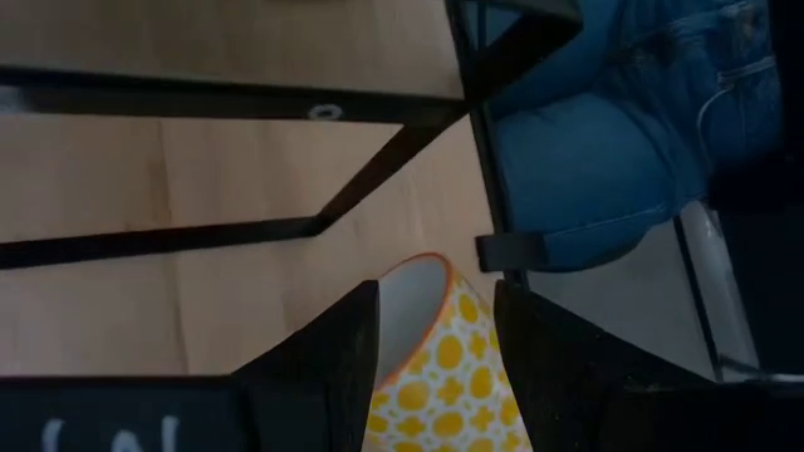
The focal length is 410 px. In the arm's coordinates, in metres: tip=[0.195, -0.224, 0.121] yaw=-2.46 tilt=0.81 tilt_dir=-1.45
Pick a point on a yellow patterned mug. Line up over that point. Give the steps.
Yellow patterned mug: pixel (455, 368)
Spot straight below the gripper: (306, 331)
Error right in the picture ≈ 0.035 m
Error up in the picture ≈ -0.018 m
Picture right, in the arm's axes = (cos(yaw), sin(yaw)) = (cos(-2.46), sin(-2.46)) = (-0.777, -0.630)
Picture up, in the arm's axes = (-sin(yaw), cos(yaw)) = (0.630, -0.777)
Move = error right · picture right + error up · picture up = 0.035 · (-0.777, -0.630) + (-0.018) · (0.630, -0.777) = (-0.039, -0.008) m
Target = tip + move = (0.195, -0.224) + (-0.039, -0.008) = (0.156, -0.232) m
Distance to move = √((-0.039)² + (-0.008)²) = 0.040 m
Already lined up (within 0.02 m)? 0.040 ≥ 0.02, so no
